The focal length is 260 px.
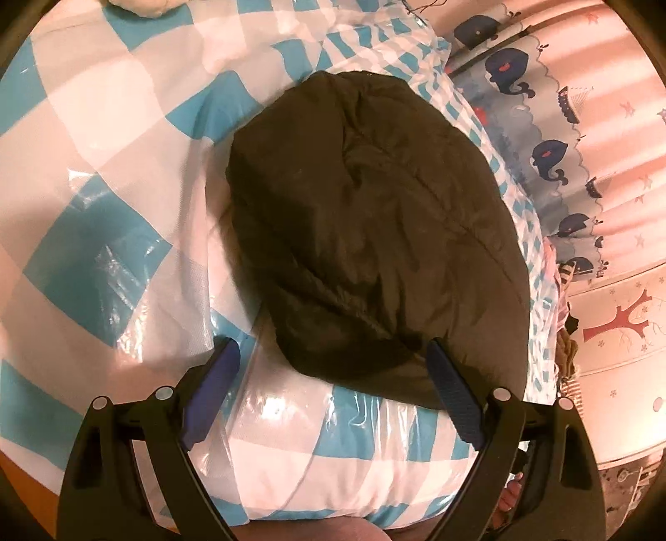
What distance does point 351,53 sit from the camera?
0.290 m

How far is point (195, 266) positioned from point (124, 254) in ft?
0.103

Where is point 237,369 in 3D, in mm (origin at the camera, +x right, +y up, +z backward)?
(-40, -42, -98)

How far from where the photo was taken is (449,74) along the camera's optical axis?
67.5 cm

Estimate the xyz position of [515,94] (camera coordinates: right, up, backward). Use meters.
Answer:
(0.714, 0.687, -0.612)

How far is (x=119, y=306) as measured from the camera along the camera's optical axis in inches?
2.75

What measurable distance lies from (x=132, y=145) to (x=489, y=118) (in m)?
1.138

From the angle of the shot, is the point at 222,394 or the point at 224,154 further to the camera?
the point at 224,154

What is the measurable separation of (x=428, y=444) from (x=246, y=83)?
0.333 m

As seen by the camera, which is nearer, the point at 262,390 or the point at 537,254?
the point at 262,390

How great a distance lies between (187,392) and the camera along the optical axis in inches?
2.59

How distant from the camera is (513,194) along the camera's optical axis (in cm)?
72.4

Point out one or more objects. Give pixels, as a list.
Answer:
- jacket [366, 224]
- quilt [104, 137]

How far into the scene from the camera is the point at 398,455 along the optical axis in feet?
0.560

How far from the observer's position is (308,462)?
11.7 centimetres

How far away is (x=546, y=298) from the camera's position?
87.1 centimetres

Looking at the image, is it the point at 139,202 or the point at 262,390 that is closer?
the point at 139,202

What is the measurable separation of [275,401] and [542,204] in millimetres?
1366
